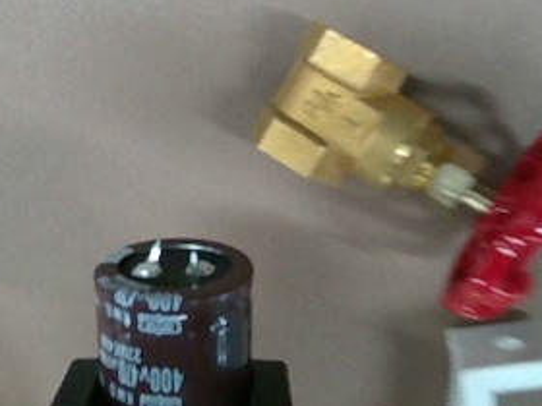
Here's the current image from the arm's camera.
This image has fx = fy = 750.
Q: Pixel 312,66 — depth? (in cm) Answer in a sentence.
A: Its depth is about 18.2 cm.
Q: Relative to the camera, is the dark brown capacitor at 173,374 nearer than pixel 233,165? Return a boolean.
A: True
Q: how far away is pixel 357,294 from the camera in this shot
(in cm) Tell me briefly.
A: 21.4 cm or so.
